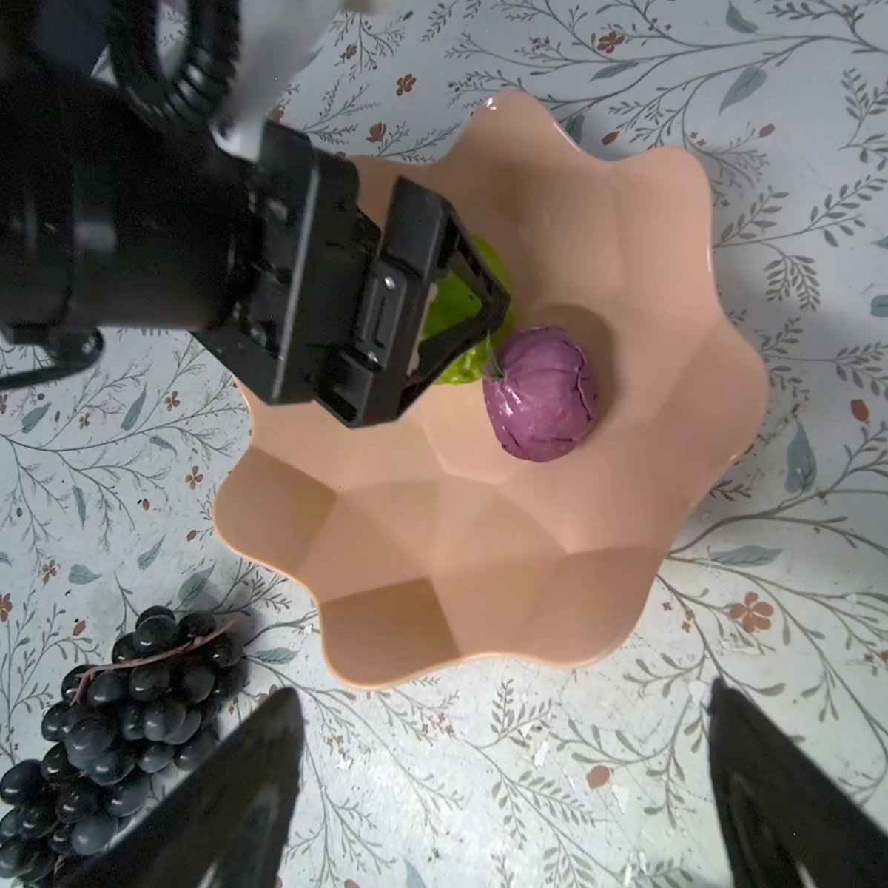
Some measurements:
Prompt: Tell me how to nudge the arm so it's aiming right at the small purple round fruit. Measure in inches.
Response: 0.6 in to the right and 0.2 in up in the gripper's frame.

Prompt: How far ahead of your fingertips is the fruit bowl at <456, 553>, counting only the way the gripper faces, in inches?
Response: Approx. 5.1 in.

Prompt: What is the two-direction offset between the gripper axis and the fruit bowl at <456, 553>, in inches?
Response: In the end effector's frame, pointing the fingers straight at the fruit bowl at <456, 553> calls for a shift of 0.9 in to the left and 2.7 in down.

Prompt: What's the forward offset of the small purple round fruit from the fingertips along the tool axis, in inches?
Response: The small purple round fruit is 5.1 in ahead.

